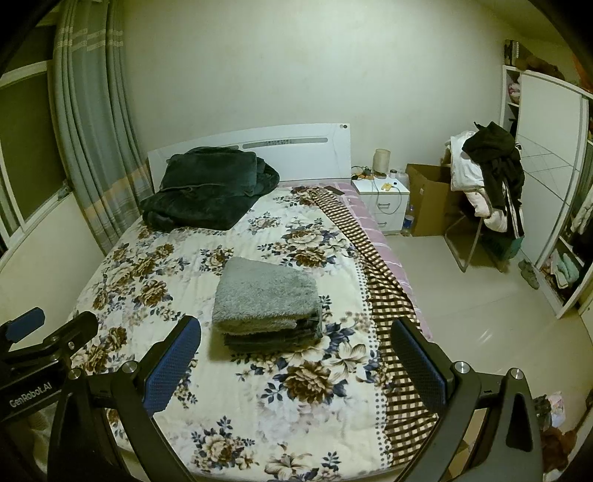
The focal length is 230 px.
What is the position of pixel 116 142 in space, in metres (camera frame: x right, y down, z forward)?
(-1.512, -0.853, 1.342)

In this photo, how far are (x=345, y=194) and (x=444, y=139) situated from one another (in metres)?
1.312

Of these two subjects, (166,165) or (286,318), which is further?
(166,165)

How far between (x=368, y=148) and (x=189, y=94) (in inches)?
65.11

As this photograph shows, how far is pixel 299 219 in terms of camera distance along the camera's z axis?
137.2 centimetres

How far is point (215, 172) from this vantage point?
1.499m

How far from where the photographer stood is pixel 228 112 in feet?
5.426

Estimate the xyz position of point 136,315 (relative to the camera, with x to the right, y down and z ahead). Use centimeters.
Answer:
(-73.0, 33.3, 81.2)

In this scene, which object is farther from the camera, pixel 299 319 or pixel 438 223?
pixel 438 223

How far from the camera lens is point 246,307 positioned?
22.77 inches

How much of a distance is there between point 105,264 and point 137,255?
0.283 meters

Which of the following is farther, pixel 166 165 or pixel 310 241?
pixel 166 165

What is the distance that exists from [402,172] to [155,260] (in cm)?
210.2

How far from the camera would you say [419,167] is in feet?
6.276

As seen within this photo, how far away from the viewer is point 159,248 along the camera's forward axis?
3.923 feet

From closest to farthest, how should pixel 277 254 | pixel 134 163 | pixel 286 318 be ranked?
pixel 286 318 < pixel 277 254 < pixel 134 163

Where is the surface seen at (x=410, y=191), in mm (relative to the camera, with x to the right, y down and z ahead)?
(1048, -461, 1891)

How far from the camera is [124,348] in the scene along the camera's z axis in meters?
0.675

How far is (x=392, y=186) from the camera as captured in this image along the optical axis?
177.2 centimetres

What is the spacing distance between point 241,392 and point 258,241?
78.4 cm

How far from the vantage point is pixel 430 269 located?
1.589 meters

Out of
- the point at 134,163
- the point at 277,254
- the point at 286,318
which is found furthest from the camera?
the point at 134,163

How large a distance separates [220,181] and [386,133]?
1.473 meters
